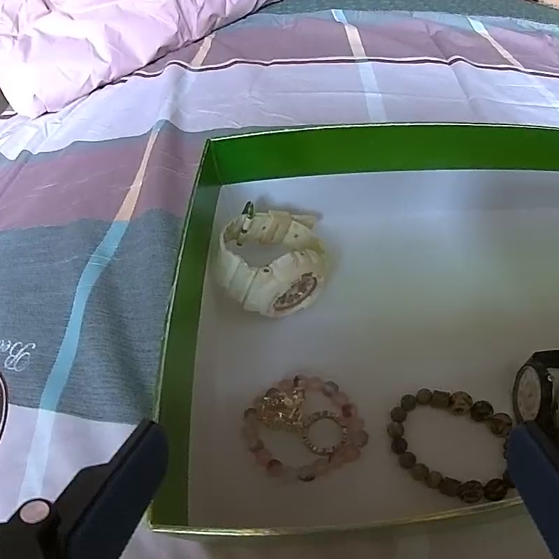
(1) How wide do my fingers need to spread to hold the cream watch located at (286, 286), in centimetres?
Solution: Approx. 5.6 centimetres
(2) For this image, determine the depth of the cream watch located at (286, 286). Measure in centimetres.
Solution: Approx. 21.3 centimetres
